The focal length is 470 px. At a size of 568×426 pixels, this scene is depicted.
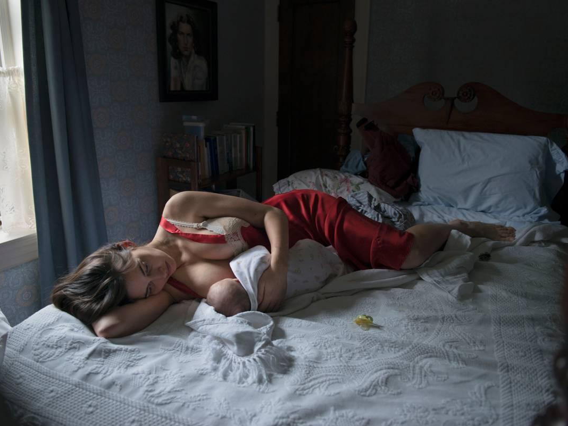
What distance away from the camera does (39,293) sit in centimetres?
225

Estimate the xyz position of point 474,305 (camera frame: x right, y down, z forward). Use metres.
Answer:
(0.62, 0.30, 1.55)

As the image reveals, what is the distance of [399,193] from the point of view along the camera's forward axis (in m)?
2.61

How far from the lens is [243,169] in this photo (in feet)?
10.3

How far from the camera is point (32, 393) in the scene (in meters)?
1.14

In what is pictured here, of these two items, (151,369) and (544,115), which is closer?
(151,369)

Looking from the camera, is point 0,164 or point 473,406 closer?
point 473,406

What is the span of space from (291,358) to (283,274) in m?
0.37

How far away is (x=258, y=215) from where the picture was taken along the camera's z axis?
1.77 meters

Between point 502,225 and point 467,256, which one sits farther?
point 502,225

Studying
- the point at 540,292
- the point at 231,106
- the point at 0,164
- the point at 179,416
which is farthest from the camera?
the point at 231,106

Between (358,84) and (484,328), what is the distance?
231 cm

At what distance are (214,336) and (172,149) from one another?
65.6 inches

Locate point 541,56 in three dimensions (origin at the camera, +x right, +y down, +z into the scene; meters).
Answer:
(1.55, -0.94, 2.84)

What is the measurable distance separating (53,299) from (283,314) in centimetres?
71

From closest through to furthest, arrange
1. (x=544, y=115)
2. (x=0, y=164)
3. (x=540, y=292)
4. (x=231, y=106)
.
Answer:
(x=540, y=292)
(x=0, y=164)
(x=544, y=115)
(x=231, y=106)

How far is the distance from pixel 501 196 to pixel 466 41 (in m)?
1.19

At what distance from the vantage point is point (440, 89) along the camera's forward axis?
2.71m

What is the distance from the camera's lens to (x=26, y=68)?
200 centimetres

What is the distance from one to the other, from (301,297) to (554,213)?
1.49m

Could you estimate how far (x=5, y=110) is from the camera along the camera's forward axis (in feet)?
6.63

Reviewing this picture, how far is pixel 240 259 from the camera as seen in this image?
160 cm

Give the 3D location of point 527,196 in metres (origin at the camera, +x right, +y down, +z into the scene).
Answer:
(1.19, -0.08, 2.31)
